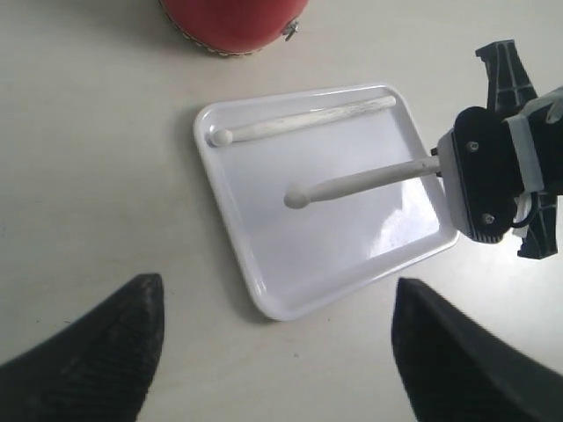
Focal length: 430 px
1. If the picture were flipped upside down, would the drumstick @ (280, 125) be below the drum?
1. yes
2. no
2. no
2. If you spun the picture half a turn, which of the drumstick or the drum would sit lower in the frame?
1. the drumstick
2. the drum
2. the drum
